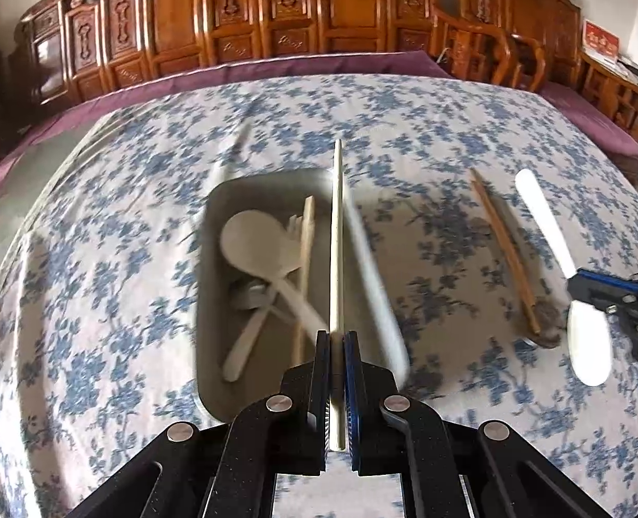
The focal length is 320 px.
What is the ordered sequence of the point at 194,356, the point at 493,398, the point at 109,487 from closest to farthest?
the point at 109,487, the point at 194,356, the point at 493,398

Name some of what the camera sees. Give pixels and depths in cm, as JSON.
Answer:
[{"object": "brown bamboo-coloured stick", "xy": [504, 246], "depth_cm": 28.0}, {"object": "cream rice paddle", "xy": [260, 246], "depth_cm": 26.5}, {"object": "thin cotton cloth", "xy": [94, 272], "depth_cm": 28.5}, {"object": "slim pale chopstick", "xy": [307, 241], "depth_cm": 25.8}]

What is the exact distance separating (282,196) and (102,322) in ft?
0.696

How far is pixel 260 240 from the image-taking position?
0.877 feet

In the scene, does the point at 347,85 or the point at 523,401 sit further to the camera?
the point at 347,85

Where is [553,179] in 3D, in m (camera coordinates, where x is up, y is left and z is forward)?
(0.117, -0.337, 0.362)

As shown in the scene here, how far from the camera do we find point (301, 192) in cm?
28.8

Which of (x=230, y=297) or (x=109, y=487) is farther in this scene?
(x=230, y=297)

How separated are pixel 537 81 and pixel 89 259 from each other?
1.053 metres

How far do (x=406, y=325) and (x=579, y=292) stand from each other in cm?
13.4

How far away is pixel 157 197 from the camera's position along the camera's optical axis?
0.354m

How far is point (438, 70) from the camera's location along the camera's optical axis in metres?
0.906

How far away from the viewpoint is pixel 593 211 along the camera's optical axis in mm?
322

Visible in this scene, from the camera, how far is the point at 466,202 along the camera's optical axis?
32.8 cm

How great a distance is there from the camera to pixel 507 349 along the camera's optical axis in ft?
0.719

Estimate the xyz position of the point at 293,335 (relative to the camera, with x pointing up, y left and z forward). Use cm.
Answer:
(-5.7, 1.9, 23.3)

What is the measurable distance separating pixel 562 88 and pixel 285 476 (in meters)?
1.626

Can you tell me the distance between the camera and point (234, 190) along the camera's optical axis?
27.8cm
